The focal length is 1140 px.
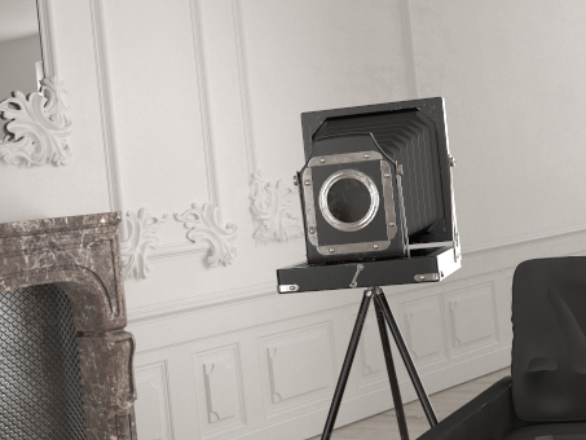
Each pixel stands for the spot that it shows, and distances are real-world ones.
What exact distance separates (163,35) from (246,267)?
3.85 ft

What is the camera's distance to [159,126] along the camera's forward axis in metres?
5.19

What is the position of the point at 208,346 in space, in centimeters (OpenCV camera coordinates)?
(-39, 58, 532)

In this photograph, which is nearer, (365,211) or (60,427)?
(365,211)

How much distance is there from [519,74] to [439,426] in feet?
16.3

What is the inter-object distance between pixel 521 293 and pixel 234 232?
84.0 inches

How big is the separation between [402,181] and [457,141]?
3503 mm

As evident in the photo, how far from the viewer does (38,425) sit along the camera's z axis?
14.8 feet

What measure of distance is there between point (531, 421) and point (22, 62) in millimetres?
2511

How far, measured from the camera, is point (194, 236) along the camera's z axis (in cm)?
528

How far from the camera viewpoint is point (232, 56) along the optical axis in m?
5.56

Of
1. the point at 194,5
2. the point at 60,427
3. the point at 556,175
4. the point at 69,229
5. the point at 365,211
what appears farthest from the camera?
the point at 556,175

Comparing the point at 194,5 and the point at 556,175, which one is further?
the point at 556,175

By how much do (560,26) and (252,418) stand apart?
4.10 meters

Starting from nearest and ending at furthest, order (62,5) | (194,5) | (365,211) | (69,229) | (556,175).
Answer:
(365,211)
(69,229)
(62,5)
(194,5)
(556,175)

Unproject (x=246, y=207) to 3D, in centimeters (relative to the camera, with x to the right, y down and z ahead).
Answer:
(-22, -6, 558)

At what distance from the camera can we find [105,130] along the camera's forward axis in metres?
4.94

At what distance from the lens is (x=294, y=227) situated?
19.0 ft

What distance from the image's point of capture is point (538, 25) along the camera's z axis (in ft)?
25.9

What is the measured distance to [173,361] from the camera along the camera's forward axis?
5.16 m

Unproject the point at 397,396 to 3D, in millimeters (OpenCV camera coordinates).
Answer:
(359, 602, 3907)

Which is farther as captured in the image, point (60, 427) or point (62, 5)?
point (62, 5)

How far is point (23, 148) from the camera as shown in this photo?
15.1 feet
